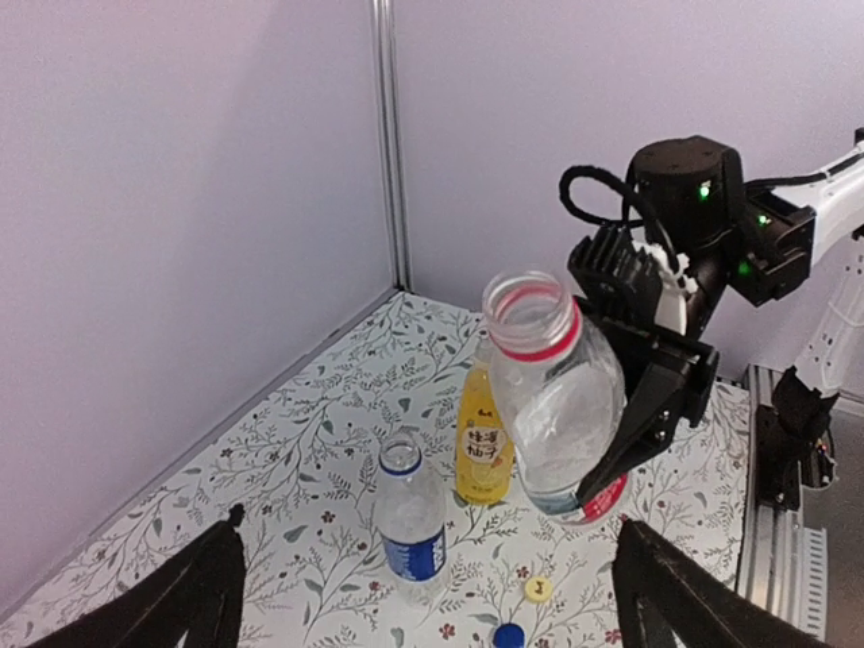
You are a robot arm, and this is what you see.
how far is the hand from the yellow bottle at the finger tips Approx. 38.1cm
